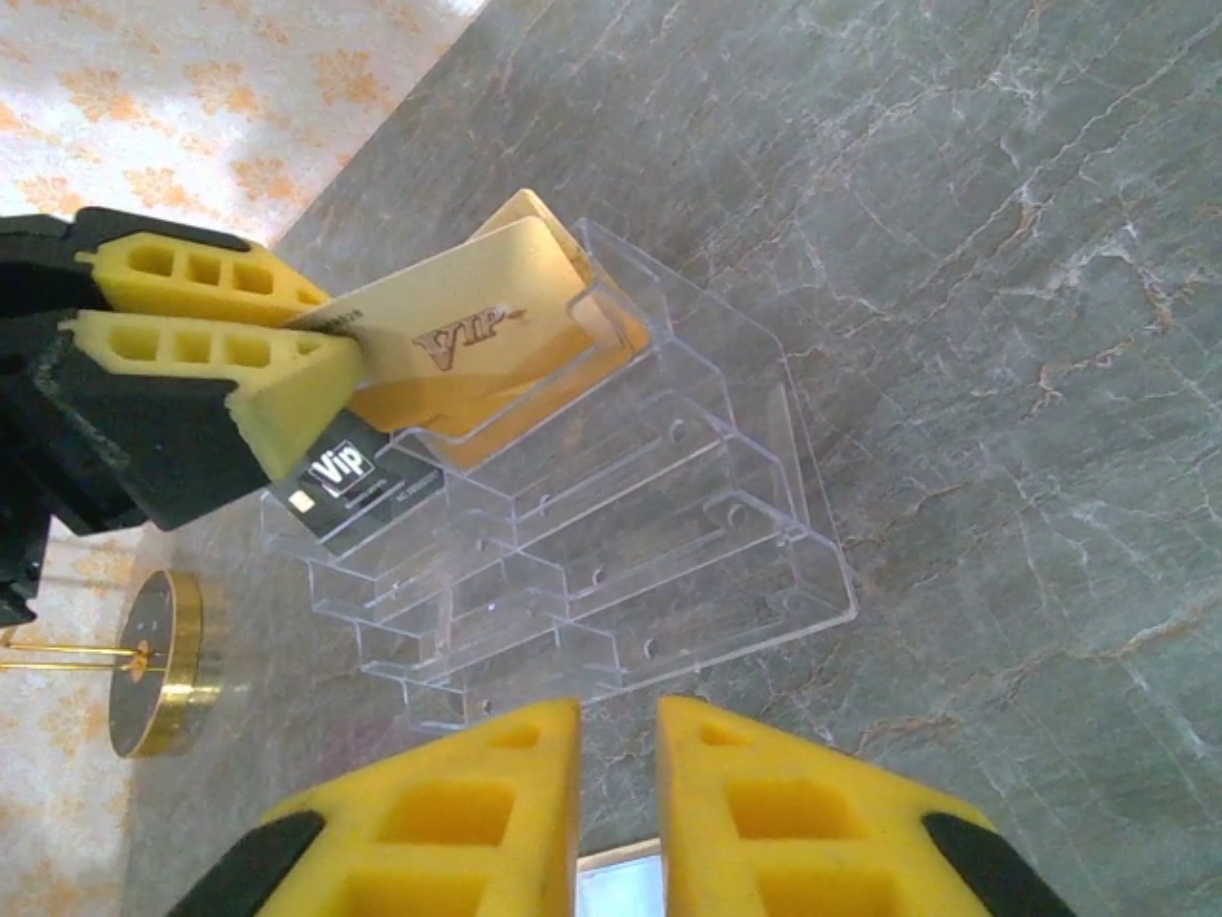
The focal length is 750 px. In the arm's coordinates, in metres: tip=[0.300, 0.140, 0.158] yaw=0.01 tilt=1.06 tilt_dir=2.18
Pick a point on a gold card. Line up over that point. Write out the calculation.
Gold card: pixel (476, 318)
Where the gripper would land: (1018, 727)
Offset right in the image ≈ -0.085 m
Offset up in the image ≈ 0.107 m
Image right, in the arm's axes = (cos(yaw), sin(yaw)) = (cos(0.01), sin(0.01)) = (1.000, 0.010)
Image up, in the arm's axes = (-sin(yaw), cos(yaw)) = (-0.010, 1.000)
Move = offset right × image right + offset up × image up = -0.085 × (1.000, 0.010) + 0.107 × (-0.010, 1.000) = (-0.086, 0.106) m
Goal = tip + move = (0.300, 0.140) + (-0.086, 0.106) = (0.214, 0.246) m
Distance to move = √((-0.086)² + 0.106²) = 0.136 m
Lined up already (within 0.02 m)? 0.136 ≥ 0.02, so no
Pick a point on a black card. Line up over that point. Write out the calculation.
Black card: pixel (344, 478)
Where the gripper would land: (1018, 727)
Offset right in the image ≈ -0.197 m
Offset up in the image ≈ 0.091 m
Image right, in the arm's axes = (cos(yaw), sin(yaw)) = (cos(0.01), sin(0.01)) = (1.000, 0.010)
Image up, in the arm's axes = (-sin(yaw), cos(yaw)) = (-0.010, 1.000)
Move = offset right × image right + offset up × image up = -0.197 × (1.000, 0.010) + 0.091 × (-0.010, 1.000) = (-0.198, 0.089) m
Goal = tip + move = (0.300, 0.140) + (-0.198, 0.089) = (0.102, 0.229) m
Distance to move = √((-0.198)² + 0.089²) = 0.217 m
Lined up already (within 0.02 m)? 0.217 ≥ 0.02, so no
